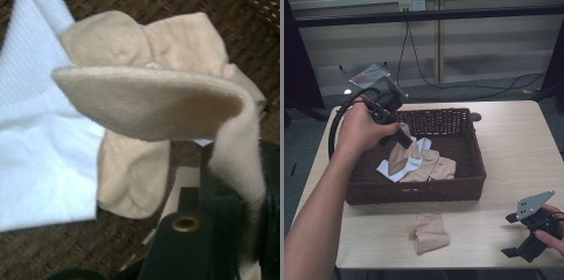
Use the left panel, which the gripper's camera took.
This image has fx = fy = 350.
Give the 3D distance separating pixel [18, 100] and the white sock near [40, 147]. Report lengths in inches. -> 1.5
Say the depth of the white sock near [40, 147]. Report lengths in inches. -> 11.3
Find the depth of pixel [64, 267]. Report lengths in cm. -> 28.7
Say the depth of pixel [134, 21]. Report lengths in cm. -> 28.5
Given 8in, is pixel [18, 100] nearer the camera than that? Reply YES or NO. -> NO.
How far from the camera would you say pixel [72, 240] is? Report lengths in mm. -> 290
